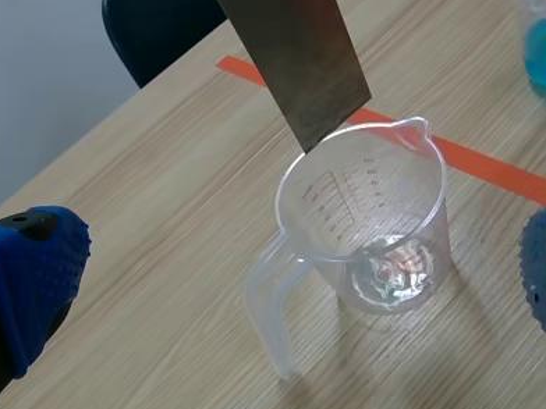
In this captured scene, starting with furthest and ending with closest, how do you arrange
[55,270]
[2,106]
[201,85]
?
[2,106], [201,85], [55,270]

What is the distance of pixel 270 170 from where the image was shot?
1.500 feet

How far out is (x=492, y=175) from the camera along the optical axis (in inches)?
14.67

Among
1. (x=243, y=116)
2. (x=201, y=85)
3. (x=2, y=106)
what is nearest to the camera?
(x=243, y=116)

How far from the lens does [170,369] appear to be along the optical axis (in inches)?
14.47

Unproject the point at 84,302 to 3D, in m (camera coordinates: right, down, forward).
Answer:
(-0.152, 0.079, 0.436)

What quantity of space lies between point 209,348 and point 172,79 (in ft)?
1.143

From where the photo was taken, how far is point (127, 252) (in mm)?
457

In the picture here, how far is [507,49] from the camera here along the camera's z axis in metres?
0.447

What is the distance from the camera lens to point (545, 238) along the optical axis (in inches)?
3.76

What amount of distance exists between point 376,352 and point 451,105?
21.2 centimetres

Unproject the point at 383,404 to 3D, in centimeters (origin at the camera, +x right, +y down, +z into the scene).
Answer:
(6.1, 11.1, 30.2)

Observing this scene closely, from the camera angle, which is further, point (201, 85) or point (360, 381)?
point (201, 85)

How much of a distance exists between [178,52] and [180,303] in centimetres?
40.5

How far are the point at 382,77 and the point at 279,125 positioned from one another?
0.327ft

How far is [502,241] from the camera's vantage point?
0.339 m

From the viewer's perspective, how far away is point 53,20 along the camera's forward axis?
1.405m

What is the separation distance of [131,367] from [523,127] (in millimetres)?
324

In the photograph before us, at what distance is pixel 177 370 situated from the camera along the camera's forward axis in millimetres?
365

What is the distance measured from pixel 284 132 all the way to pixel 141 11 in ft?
1.025

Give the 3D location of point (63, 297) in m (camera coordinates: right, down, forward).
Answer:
(-0.041, 0.018, 0.105)

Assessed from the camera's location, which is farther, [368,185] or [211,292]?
[211,292]
